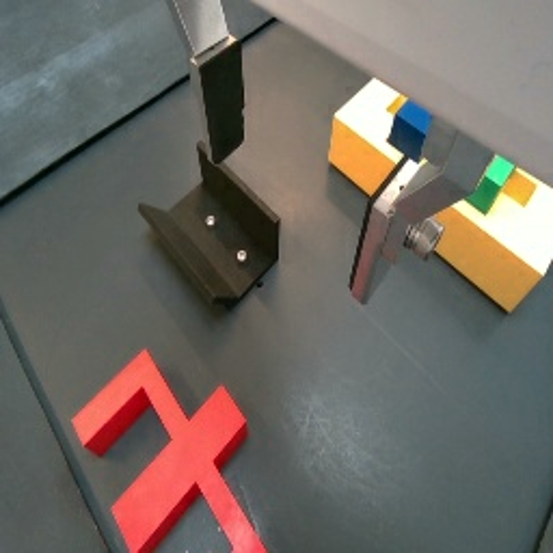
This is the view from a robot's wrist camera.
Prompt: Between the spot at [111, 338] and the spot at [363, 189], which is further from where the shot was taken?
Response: The spot at [363, 189].

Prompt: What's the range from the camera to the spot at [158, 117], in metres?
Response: 0.459 m.

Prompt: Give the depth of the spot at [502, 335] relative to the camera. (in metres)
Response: 0.323 m.

